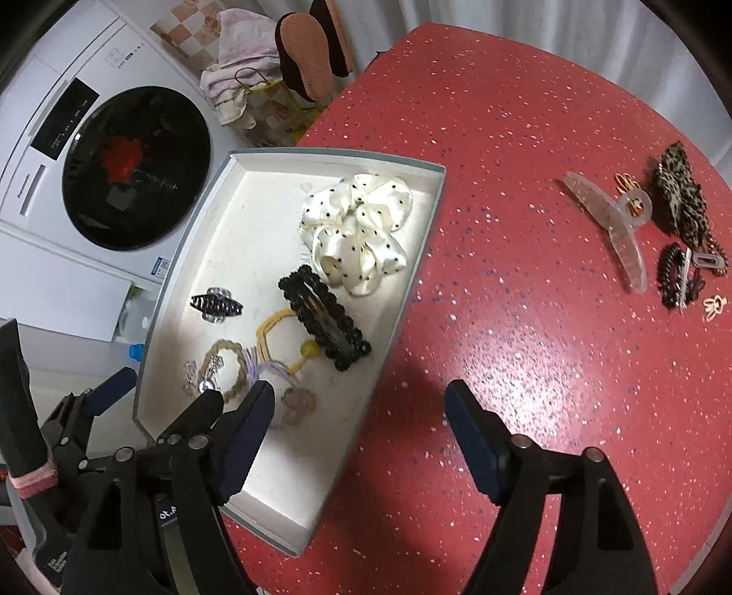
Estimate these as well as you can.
Q: Is a gripper opening of 5 centimetres wide enough to fit around the black beaded clip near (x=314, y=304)?
A: yes
Q: Which way should someone move the tray near (x=242, y=242) so it appears centred left-to-right in the photo, with the camera unchanged?
A: right
